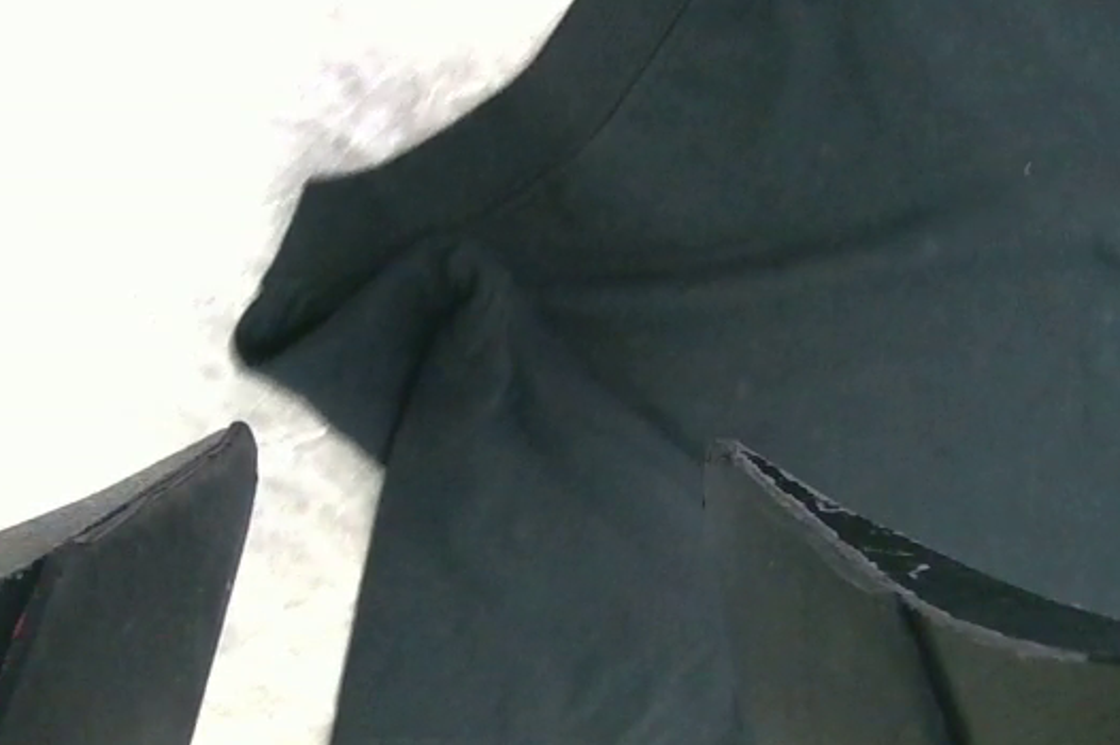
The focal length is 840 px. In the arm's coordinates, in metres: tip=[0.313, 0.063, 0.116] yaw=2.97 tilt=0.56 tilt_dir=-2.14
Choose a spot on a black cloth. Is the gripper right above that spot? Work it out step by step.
Black cloth: pixel (827, 194)
Where the gripper would land: (409, 284)
Error right in the picture ~ 0.132 m
Error up in the picture ~ 0.023 m
Picture right, in the arm's axes = (cos(yaw), sin(yaw)) = (cos(2.97), sin(2.97)) = (-0.985, 0.171)
Picture up, in the arm's axes = (-sin(yaw), cos(yaw)) = (-0.171, -0.985)
Move = error right * picture right + error up * picture up = 0.132 * (-0.985, 0.171) + 0.023 * (-0.171, -0.985) = (-0.134, 0.000) m
Target = tip + move = (0.313, 0.063) + (-0.134, 0.000) = (0.179, 0.063) m
Distance to move = sqrt((-0.134)**2 + 0.000**2) = 0.134 m
Lined up (within 0.02 m)? 0.134 >= 0.02, so no
